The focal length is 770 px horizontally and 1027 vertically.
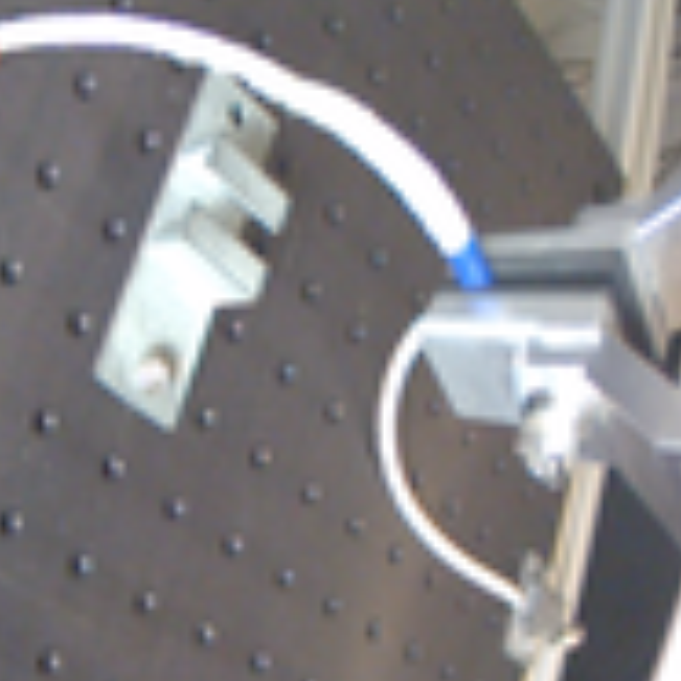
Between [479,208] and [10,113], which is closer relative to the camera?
[10,113]

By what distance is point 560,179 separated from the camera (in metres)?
0.38

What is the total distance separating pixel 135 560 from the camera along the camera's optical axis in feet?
0.76

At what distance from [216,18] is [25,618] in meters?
0.16

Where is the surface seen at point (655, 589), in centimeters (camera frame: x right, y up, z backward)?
(22.7, -13.4, -51.4)

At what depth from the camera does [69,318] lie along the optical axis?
220mm

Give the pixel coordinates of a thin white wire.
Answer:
(399, 479)

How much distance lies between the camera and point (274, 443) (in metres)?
0.27

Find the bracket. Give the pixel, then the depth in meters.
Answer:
(194, 230), 0.214 meters

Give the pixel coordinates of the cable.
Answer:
(384,150)

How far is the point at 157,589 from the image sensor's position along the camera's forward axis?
237mm

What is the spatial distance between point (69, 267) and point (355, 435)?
12.1 cm

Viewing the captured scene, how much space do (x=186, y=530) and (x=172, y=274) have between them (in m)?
0.06

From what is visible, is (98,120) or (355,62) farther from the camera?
(355,62)

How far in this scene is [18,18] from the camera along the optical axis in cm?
20.6

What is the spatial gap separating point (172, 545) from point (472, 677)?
16.5cm

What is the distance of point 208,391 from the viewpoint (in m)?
0.25

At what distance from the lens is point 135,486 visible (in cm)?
23.2

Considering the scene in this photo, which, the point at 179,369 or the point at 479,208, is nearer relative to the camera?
the point at 179,369

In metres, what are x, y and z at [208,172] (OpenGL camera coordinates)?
(-0.039, 0.037, -0.222)
